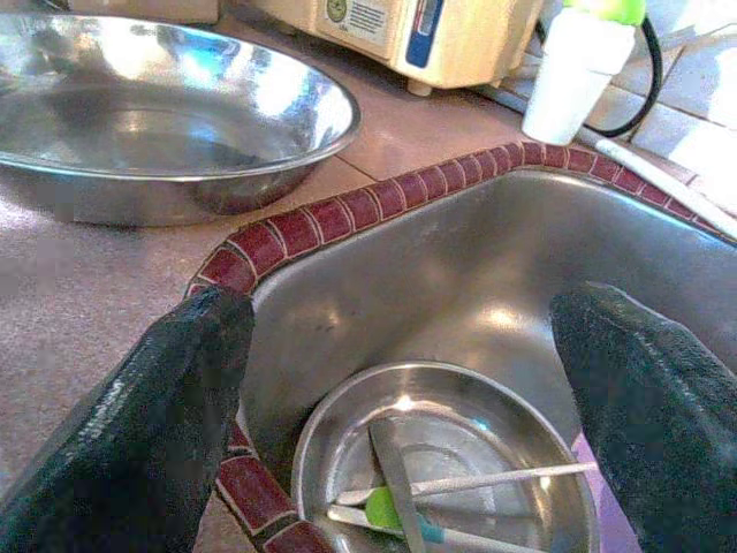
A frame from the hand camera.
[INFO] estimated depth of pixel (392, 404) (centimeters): 29.3
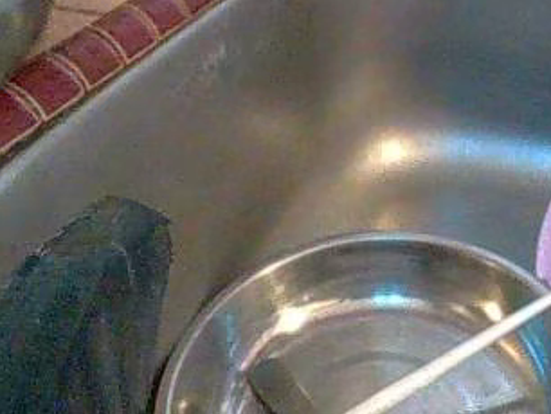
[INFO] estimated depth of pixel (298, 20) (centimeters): 32.7
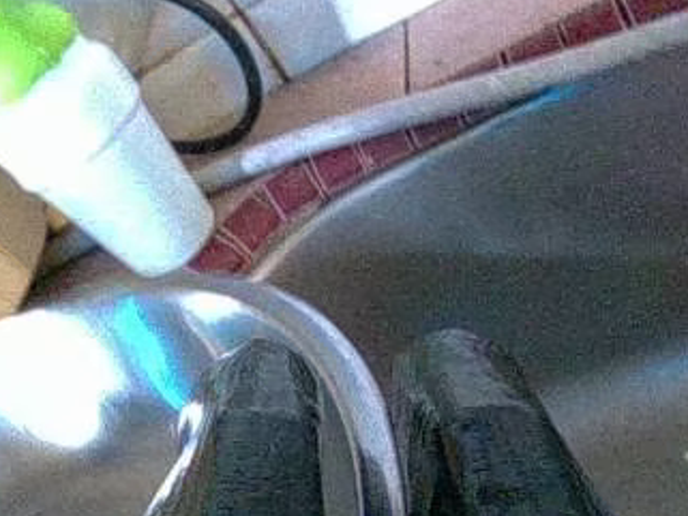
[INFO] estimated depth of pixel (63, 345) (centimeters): 15.3
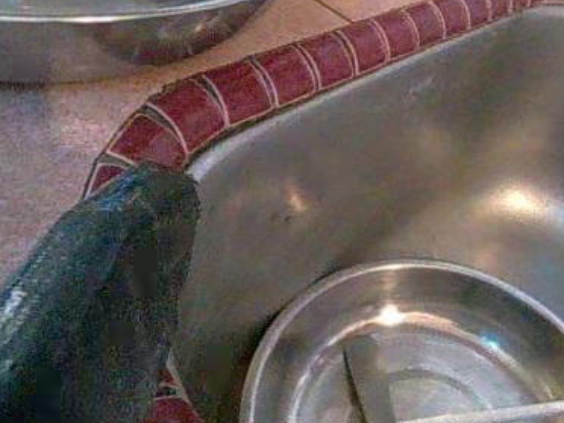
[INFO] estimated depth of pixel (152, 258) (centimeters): 8.2
